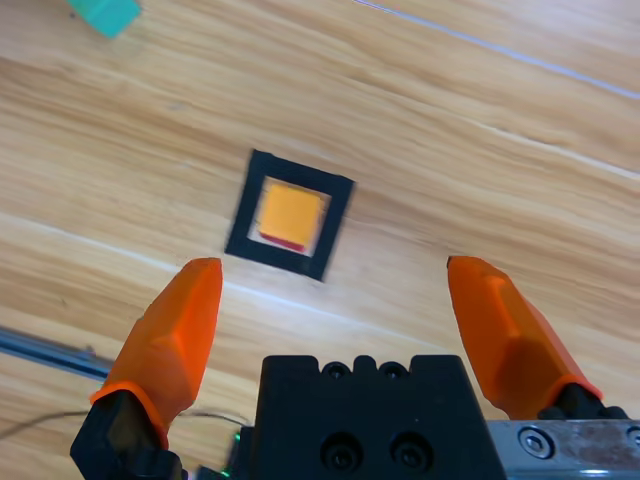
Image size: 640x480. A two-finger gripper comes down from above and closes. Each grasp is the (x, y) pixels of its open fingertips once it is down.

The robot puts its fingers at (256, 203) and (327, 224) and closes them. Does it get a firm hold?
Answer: Yes

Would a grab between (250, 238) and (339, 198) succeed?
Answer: Yes

